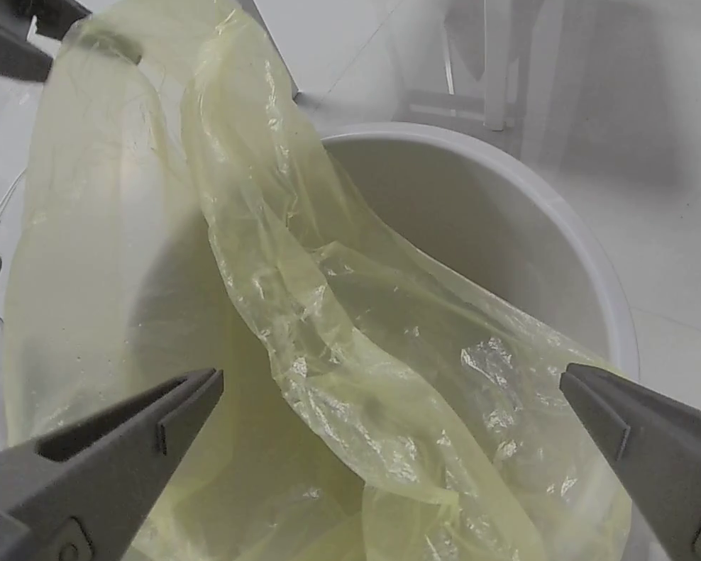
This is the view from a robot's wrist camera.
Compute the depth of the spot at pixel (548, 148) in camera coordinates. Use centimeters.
approx. 39.2 centimeters
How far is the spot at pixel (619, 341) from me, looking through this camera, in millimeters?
approx. 116 millimeters
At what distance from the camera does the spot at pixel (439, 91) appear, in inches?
approx. 18.4 inches
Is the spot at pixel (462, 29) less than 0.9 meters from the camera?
yes
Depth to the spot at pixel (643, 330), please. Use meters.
approx. 0.306 meters
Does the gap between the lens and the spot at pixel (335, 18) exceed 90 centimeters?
no
